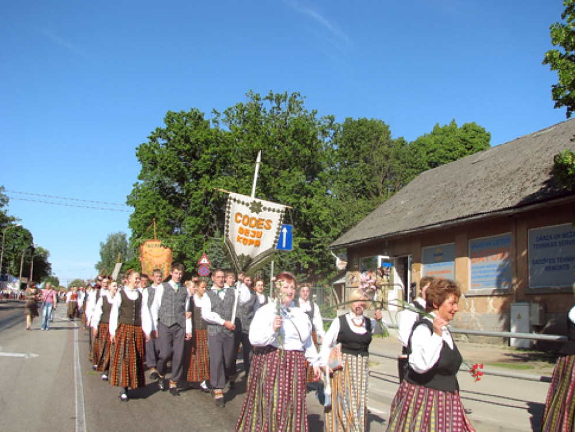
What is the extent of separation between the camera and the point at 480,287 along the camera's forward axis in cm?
1624

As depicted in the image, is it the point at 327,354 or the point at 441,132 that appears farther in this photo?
the point at 441,132

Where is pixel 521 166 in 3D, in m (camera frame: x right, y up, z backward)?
(7.02, 1.49, -16.44)

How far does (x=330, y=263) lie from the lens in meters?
36.4

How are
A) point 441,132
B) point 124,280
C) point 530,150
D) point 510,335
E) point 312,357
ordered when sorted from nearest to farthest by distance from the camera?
point 312,357 → point 510,335 → point 124,280 → point 530,150 → point 441,132

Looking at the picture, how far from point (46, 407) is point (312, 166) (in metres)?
32.2

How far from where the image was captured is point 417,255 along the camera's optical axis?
63.6 ft

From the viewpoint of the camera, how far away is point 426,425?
3.62 m

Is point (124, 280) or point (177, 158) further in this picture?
point (177, 158)

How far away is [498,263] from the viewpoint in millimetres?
15624

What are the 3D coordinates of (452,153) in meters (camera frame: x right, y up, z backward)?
(12.07, 4.59, -39.92)

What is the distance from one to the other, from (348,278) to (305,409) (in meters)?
19.8

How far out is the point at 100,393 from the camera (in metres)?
8.50

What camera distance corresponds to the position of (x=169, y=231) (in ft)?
116

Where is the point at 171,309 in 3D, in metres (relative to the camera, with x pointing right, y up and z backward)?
(-1.91, -1.54, -9.00)

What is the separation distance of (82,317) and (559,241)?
1919 centimetres

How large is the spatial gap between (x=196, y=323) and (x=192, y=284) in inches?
37.9

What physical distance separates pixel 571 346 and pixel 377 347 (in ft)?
29.1

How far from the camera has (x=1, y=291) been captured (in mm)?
75522

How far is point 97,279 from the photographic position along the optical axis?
1904 centimetres

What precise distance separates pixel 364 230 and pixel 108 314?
14.0m

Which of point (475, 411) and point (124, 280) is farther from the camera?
point (124, 280)

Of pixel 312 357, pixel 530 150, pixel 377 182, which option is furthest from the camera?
pixel 377 182
